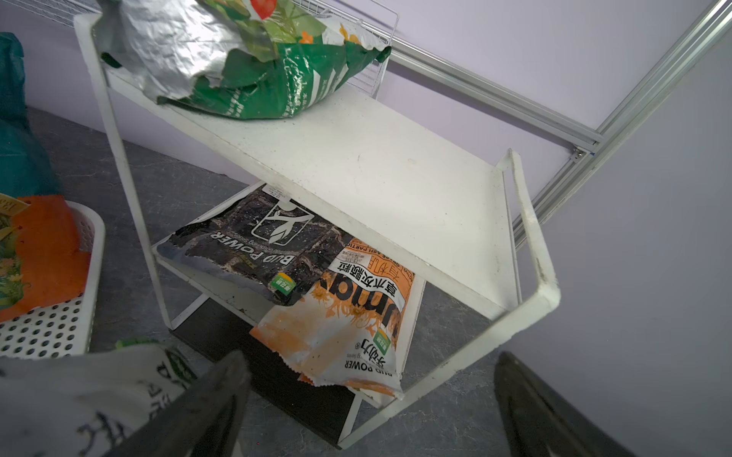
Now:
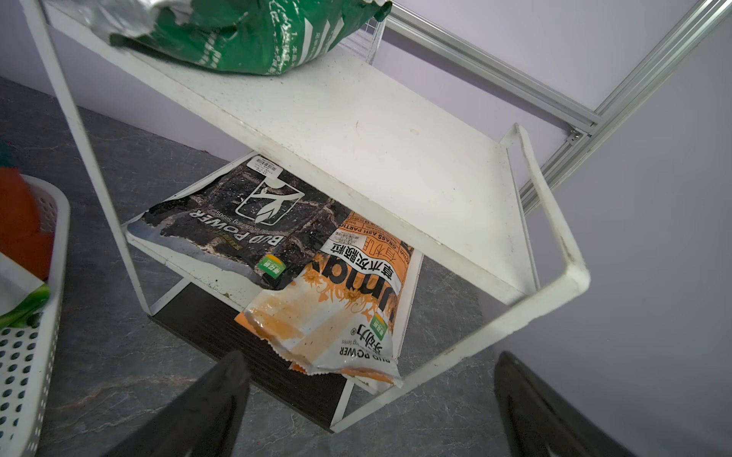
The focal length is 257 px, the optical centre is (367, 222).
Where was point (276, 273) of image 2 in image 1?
[287, 290]
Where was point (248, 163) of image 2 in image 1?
[263, 188]
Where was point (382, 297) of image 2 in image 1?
[385, 313]
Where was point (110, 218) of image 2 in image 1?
[143, 239]
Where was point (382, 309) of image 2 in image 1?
[385, 324]
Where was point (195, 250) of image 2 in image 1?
[215, 268]
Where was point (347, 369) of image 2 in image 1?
[351, 381]
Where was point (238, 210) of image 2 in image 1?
[254, 232]
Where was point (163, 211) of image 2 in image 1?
[188, 233]
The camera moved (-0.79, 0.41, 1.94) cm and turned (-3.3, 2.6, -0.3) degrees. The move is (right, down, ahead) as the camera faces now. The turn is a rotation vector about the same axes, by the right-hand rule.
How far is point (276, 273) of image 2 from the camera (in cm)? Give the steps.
In image 1: (287, 290)
Lens distortion: small
Without the rotation = (287, 290) rotated by (3.3, -2.6, 0.3) degrees = (275, 275)
Parallax in y = 275 - 273 = 2 px, too small to triangulate
Depth by eye: about 21.4 cm
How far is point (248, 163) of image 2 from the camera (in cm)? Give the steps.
In image 1: (263, 188)
Lens distortion: small
Without the rotation = (263, 188) rotated by (3.3, -2.6, 0.3) degrees = (248, 171)
Parallax in y = 171 - 163 = 8 px, too small to triangulate
Depth by eye: about 31.5 cm
